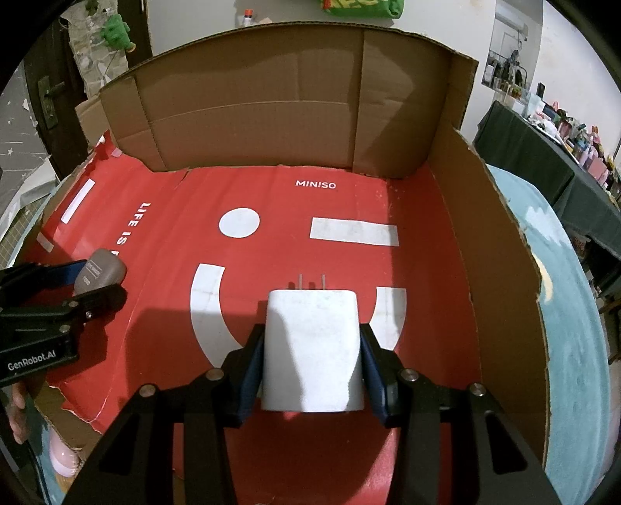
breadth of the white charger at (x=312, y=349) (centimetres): 4.1
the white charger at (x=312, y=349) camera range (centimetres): 9.8
